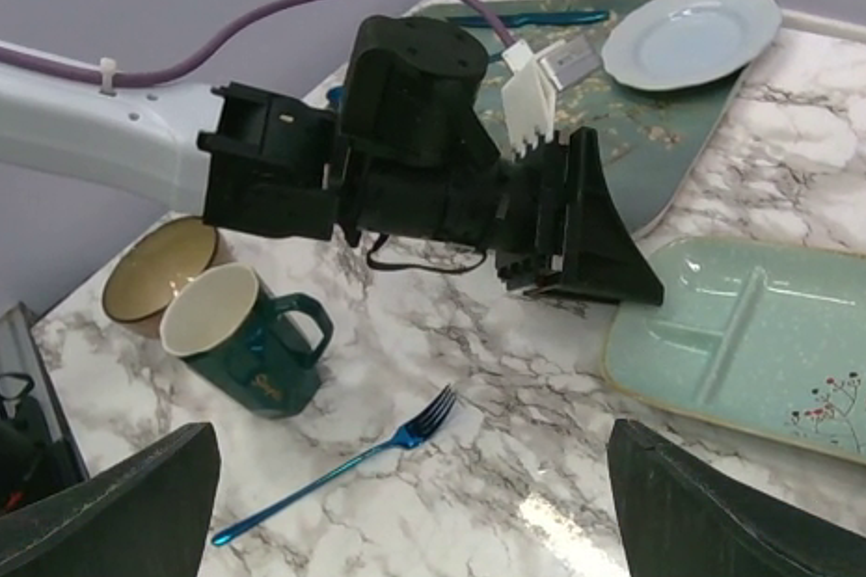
Tell me how much farther the gripper must advance to line up with the dish located at (x=805, y=347). Use cm.
=> about 20.2 cm
How far forward must the end effector still travel before its fingertips come level with the dark mug located at (x=235, y=335)? Use cm.
=> about 24.5 cm
How far left or right of the fingertips is the dish located at (x=805, y=347)? Use cm.
=> 23.1 cm to the right
Is the dark mug located at (x=235, y=335) sitting left or right of the fingertips?
=> left
